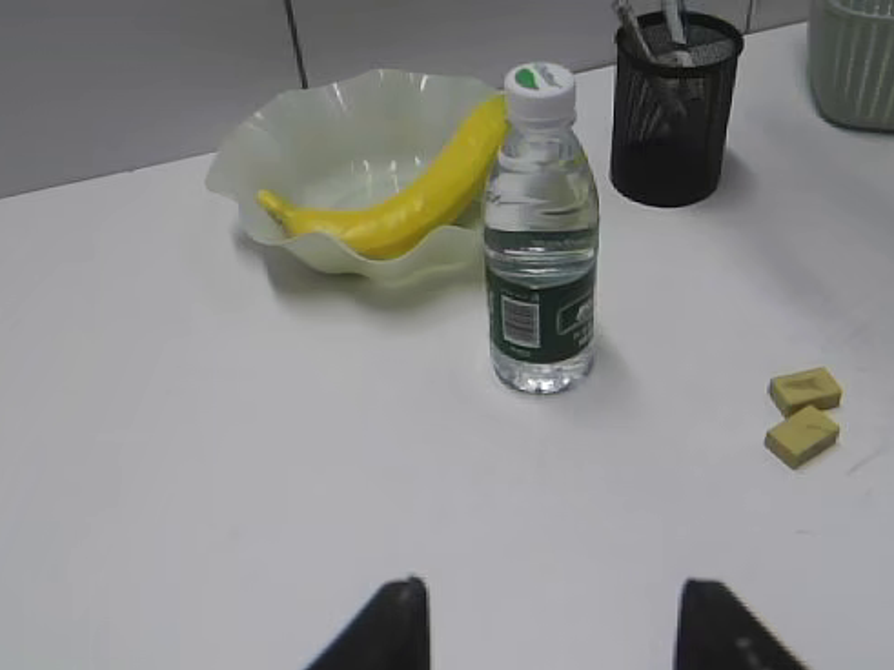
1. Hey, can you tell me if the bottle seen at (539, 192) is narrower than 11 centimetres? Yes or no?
yes
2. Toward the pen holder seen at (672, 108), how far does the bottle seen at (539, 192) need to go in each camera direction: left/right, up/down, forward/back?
8.6 centimetres right; 9.0 centimetres up; 16.0 centimetres forward
